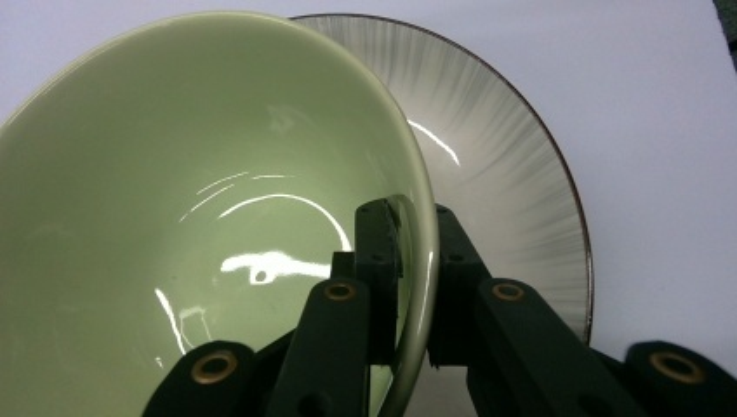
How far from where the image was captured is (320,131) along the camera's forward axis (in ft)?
0.317

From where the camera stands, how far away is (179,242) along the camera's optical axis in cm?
11.8

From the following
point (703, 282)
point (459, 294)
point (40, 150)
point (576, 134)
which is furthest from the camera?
point (576, 134)

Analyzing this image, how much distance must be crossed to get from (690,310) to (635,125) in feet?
0.202

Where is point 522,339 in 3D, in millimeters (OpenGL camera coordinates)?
(21, -18, -52)

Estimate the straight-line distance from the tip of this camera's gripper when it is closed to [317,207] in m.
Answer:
0.026

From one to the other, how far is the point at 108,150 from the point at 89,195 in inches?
0.53

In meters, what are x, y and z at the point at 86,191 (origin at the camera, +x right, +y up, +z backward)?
(-0.075, 0.004, -0.100)

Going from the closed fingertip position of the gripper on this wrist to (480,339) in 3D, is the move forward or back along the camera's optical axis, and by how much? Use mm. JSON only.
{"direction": "back", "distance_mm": 47}

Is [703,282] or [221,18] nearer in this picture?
[221,18]

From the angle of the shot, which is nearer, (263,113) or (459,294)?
(459,294)

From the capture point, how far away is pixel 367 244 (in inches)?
2.89

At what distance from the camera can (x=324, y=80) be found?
0.081 m

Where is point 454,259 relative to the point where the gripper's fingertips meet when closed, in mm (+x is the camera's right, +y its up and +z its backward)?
(7, -3, 42)

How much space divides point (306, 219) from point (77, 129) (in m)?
0.063

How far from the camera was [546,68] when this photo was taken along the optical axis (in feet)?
0.471

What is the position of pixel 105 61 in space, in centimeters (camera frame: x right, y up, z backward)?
(-6.0, 3.4, -8.6)

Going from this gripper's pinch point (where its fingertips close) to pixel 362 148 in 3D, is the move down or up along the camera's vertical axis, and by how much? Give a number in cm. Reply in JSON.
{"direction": "up", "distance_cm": 2.1}

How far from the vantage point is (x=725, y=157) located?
0.120 m

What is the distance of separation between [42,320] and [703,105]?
0.677ft

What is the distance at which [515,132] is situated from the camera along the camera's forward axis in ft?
0.376

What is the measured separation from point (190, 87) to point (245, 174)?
3.2cm

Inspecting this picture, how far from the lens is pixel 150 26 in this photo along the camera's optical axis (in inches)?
3.24

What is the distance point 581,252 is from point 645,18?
0.105 meters

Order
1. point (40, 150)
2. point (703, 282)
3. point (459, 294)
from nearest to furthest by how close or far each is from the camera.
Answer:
1. point (459, 294)
2. point (40, 150)
3. point (703, 282)

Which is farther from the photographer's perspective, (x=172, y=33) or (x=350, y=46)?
(x=350, y=46)

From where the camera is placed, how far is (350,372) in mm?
48
